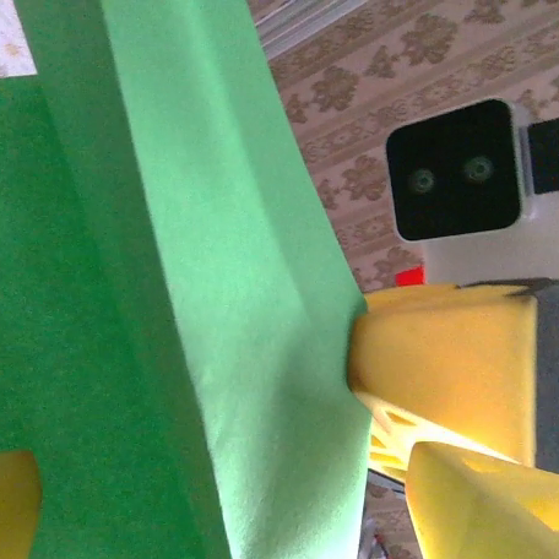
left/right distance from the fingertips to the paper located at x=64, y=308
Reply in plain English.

Just about 32 mm to the left.

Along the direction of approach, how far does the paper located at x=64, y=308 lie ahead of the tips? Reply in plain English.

Looks like 15 mm.

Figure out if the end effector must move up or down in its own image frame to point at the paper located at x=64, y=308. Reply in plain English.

Should be up.

